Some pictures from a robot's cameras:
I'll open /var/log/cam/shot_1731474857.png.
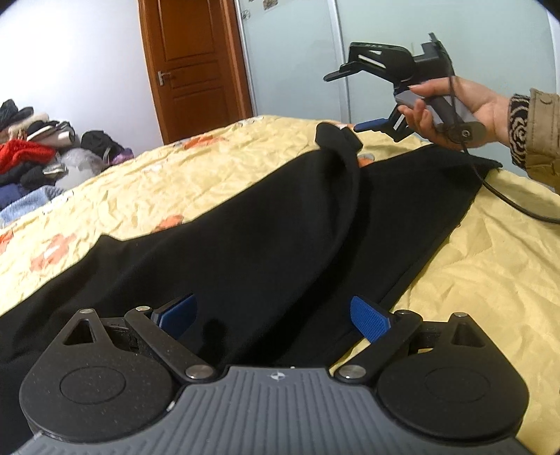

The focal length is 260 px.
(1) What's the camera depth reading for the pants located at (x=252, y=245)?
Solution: That's 8.3 inches.
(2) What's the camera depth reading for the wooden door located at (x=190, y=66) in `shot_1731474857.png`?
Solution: About 79.4 inches.
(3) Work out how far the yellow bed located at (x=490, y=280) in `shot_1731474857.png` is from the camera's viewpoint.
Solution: 5.6 inches.
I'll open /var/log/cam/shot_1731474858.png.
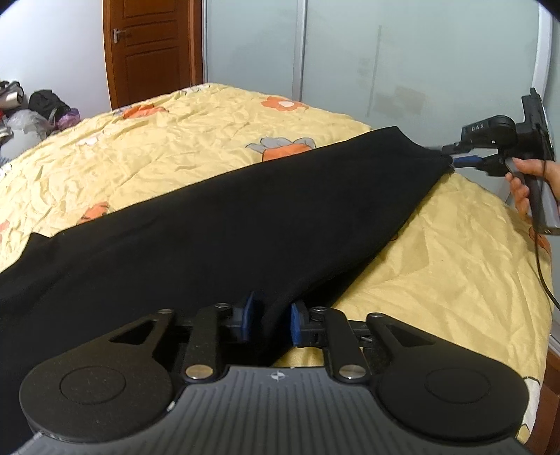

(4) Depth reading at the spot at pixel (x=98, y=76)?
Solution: 60.7 inches.
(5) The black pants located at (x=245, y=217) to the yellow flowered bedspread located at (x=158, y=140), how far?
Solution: roughly 10.1 inches
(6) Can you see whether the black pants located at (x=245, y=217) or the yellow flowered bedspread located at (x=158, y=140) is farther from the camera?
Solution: The yellow flowered bedspread is more distant.
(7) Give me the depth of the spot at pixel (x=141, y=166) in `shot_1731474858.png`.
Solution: Approximately 11.9 inches.
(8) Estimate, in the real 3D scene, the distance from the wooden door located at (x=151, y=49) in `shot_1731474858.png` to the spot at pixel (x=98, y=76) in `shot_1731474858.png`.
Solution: Approximately 21.0 inches.
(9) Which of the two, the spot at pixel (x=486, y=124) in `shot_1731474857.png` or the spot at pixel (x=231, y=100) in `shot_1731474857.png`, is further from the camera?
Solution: The spot at pixel (x=231, y=100) in `shot_1731474857.png` is further.
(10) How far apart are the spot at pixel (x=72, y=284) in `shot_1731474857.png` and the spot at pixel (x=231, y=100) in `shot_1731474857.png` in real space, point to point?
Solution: About 103.3 inches.
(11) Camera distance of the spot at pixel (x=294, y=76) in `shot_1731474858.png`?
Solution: I'd say 32.3 inches.
